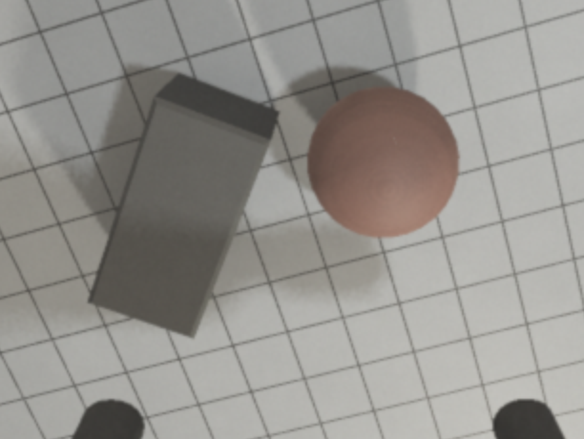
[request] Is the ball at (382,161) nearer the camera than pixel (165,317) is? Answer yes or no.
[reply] Yes
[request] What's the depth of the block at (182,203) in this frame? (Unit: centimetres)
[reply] 17.7
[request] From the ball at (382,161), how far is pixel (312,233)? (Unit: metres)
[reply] 0.057
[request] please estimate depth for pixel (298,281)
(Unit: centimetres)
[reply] 21.8
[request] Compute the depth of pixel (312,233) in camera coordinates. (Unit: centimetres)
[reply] 21.1
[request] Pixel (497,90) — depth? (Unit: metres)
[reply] 0.190
